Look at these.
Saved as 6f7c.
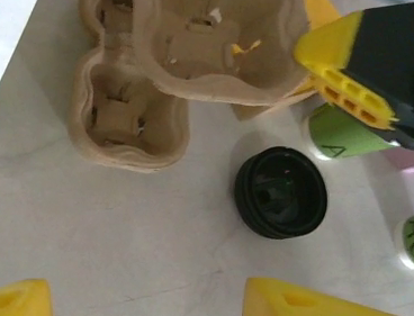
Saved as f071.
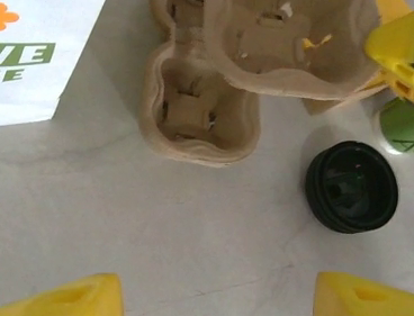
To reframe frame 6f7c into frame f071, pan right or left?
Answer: left
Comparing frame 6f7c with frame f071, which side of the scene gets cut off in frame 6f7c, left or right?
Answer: left
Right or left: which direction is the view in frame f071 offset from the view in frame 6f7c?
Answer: left
